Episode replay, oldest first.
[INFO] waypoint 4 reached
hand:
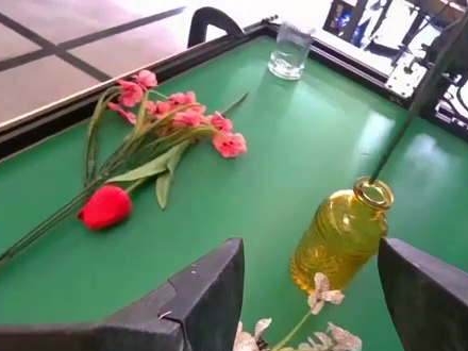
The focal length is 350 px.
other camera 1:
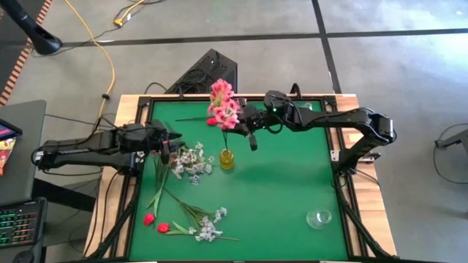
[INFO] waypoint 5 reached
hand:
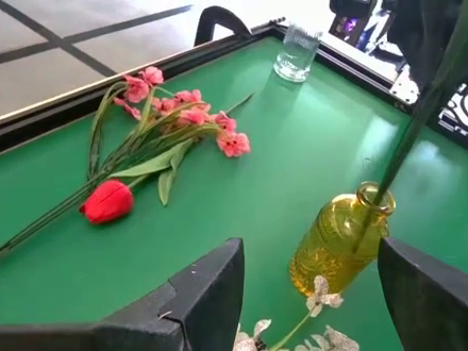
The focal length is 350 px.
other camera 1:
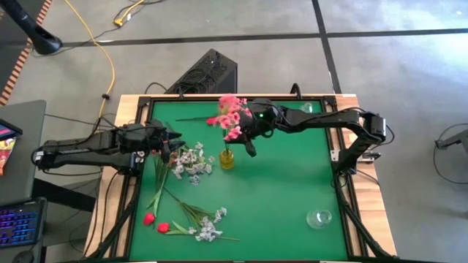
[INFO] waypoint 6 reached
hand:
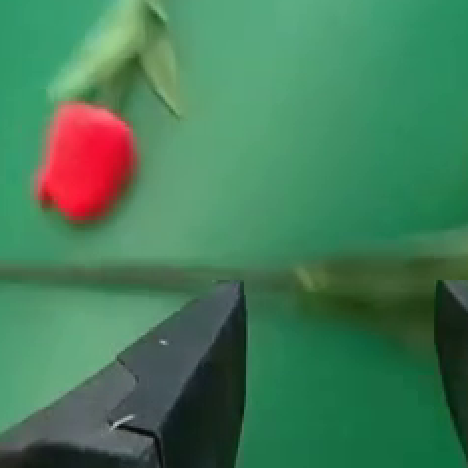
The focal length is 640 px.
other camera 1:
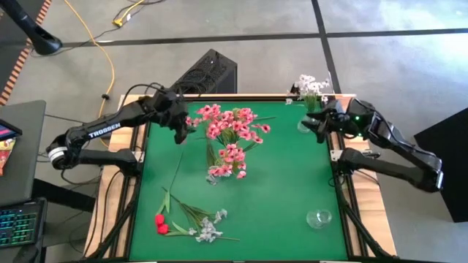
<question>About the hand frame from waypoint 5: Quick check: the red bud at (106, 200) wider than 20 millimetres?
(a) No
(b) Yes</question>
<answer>b</answer>
